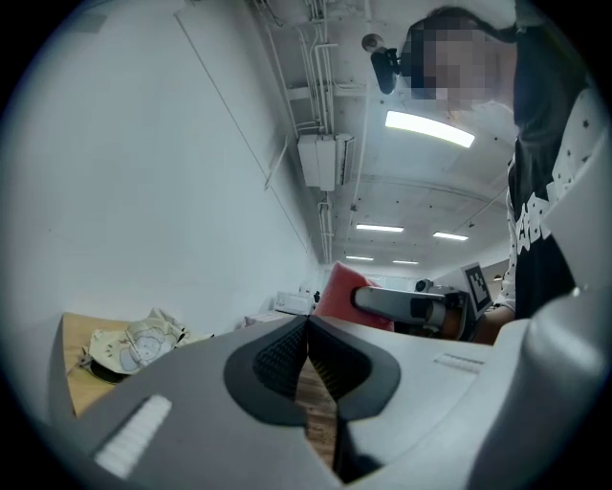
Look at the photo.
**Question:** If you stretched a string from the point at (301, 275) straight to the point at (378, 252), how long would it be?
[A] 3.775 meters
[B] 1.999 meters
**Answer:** A

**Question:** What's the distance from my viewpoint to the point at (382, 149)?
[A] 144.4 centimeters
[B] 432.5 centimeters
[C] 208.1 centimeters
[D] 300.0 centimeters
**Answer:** C

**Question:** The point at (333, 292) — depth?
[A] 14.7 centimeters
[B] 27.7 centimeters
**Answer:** A

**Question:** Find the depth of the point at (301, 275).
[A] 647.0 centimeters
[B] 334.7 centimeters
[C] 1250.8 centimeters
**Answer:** B

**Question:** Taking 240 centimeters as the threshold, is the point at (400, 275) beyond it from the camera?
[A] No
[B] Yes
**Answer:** B

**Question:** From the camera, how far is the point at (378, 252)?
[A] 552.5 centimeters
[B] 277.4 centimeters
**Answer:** A

